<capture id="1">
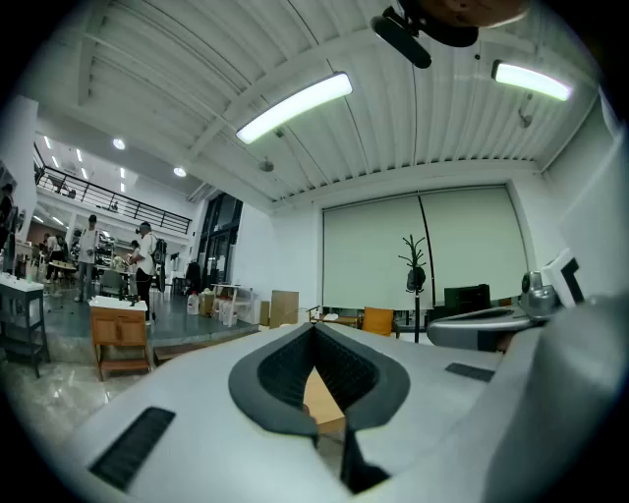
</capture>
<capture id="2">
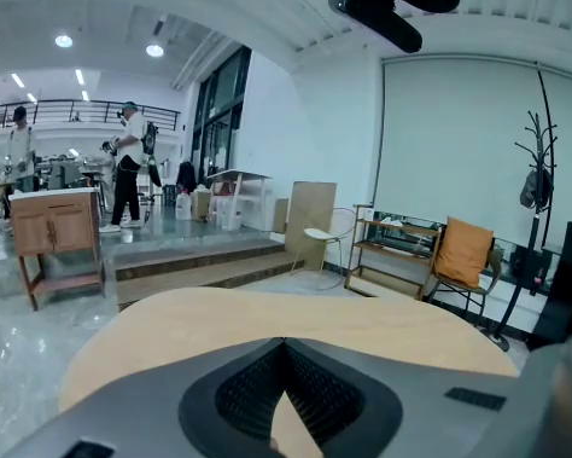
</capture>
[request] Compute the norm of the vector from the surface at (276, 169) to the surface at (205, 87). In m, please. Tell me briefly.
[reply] About 3.99 meters, straight-line.
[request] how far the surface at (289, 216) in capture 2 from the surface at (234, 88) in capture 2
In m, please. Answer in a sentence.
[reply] That's roughly 3.56 meters.
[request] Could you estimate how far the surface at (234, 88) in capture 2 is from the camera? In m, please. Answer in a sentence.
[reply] It's 3.66 meters away.
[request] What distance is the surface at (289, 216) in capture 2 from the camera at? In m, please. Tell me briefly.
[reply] About 2.42 meters from the camera.
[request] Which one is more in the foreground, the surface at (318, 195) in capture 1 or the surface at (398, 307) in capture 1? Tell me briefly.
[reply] The surface at (398, 307) in capture 1, it seems.
